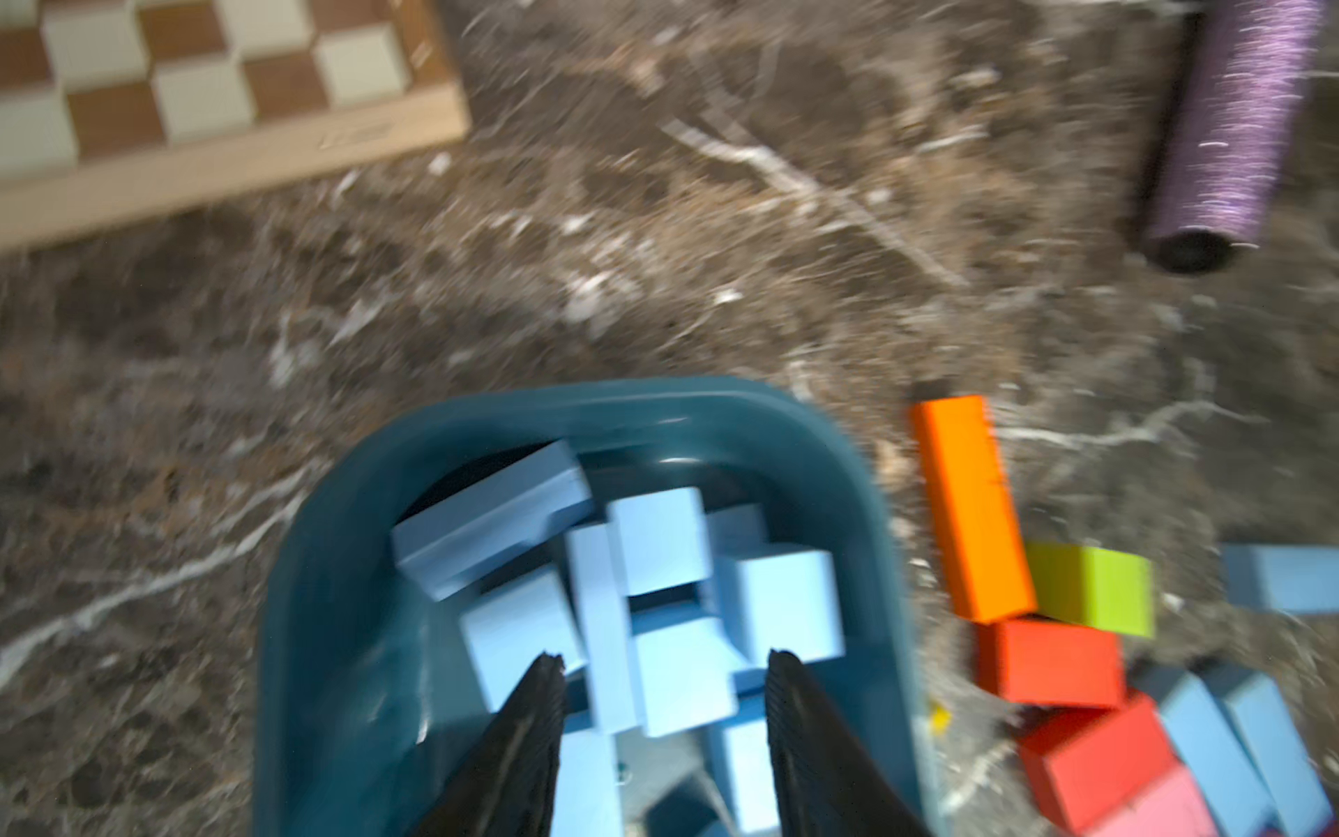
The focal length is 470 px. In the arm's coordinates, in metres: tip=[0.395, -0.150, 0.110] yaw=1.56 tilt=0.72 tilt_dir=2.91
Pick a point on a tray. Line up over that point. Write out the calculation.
Tray: pixel (651, 404)
Where the gripper would land: (623, 614)
Error right in the picture ≈ 0.004 m
Error up in the picture ≈ 0.059 m
Picture right, in the arm's axes = (cos(yaw), sin(yaw)) = (cos(1.56), sin(1.56)) = (0.011, 1.000)
Picture up, in the arm's axes = (-sin(yaw), cos(yaw)) = (-1.000, 0.011)
Move = error right × picture right + error up × picture up = 0.004 × (0.011, 1.000) + 0.059 × (-1.000, 0.011) = (-0.059, 0.005) m
New position = tip + move = (0.395, -0.150) + (-0.059, 0.005) = (0.336, -0.145) m
Length of the move = √((-0.059)² + 0.005²) = 0.059 m
Lined up before moving (within 0.02 m)? 0.059 ≥ 0.02, so no
